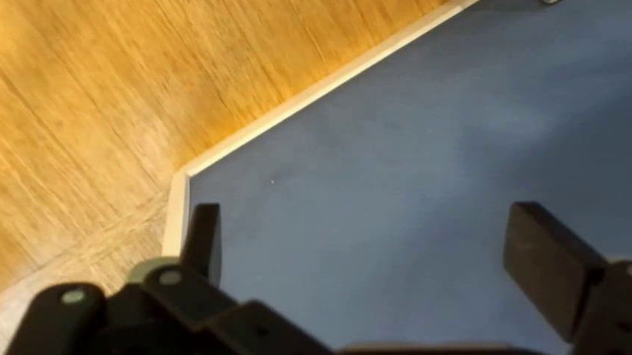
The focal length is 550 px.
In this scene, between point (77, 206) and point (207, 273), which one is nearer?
point (207, 273)

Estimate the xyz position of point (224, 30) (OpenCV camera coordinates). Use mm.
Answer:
(-229, -370, 1342)

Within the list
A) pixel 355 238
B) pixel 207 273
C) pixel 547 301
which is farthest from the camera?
pixel 355 238

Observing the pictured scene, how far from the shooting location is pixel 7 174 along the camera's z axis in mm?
1369

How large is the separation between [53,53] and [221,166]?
501 millimetres

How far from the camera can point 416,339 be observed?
22.90 inches

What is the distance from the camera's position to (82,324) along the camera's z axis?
9.8 cm

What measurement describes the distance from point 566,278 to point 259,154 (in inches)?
44.64

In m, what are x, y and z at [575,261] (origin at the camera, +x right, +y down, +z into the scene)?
(0.060, 0.020, 0.134)

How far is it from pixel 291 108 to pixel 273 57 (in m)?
0.142

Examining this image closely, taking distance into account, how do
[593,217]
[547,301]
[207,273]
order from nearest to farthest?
[207,273], [547,301], [593,217]

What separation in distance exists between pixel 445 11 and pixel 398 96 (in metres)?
0.390

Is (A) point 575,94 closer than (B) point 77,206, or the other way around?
(A) point 575,94

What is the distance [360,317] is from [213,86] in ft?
2.953

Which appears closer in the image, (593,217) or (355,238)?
(593,217)

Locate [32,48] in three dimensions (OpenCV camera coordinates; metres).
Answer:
(-0.692, -0.315, 1.263)

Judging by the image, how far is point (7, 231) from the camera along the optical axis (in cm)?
143.1

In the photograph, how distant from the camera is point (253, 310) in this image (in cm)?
9.7

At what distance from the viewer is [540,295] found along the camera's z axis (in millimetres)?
150

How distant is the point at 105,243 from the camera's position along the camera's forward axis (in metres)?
1.503

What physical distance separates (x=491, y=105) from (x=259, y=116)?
69.6 cm

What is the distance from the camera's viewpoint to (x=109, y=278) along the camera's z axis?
1.550 metres

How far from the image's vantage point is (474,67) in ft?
3.444
